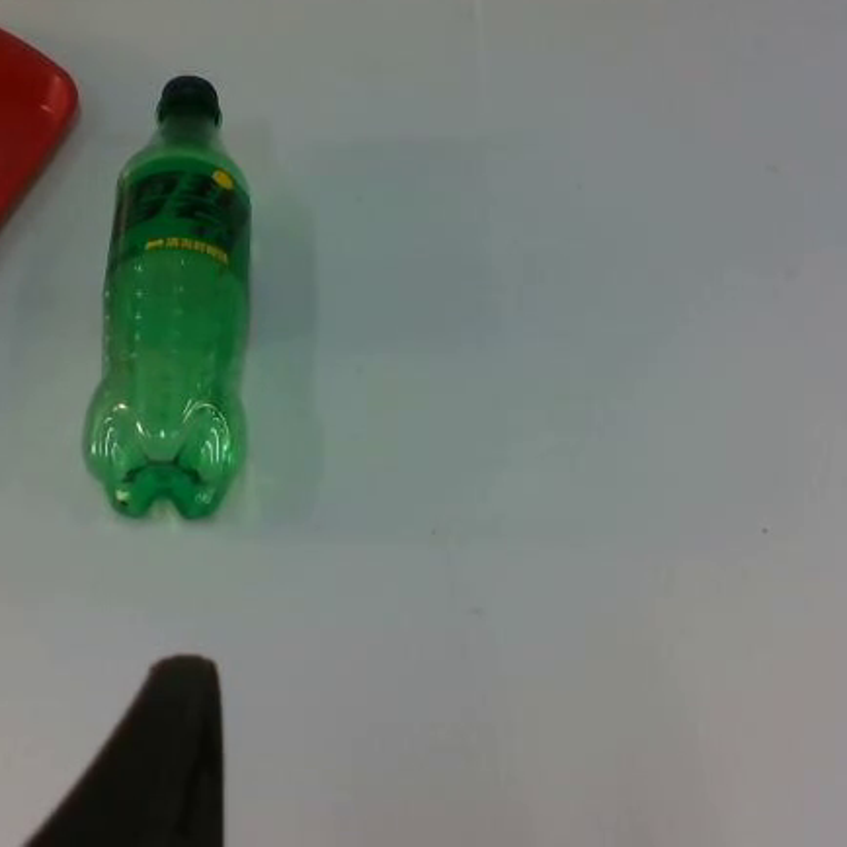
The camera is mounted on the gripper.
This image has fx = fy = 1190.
Input: To grasp the green bottle at (166, 428), what opening width is needed? No need to be exact. Reply in plain English.
Output: Close to 6 cm.
